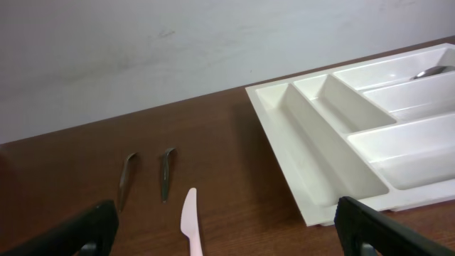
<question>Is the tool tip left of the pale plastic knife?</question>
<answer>Nope.</answer>
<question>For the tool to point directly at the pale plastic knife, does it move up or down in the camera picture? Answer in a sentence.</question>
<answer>Nudge it down.</answer>
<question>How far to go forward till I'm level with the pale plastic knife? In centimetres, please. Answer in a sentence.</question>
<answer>I'd say 13.9 centimetres.</answer>
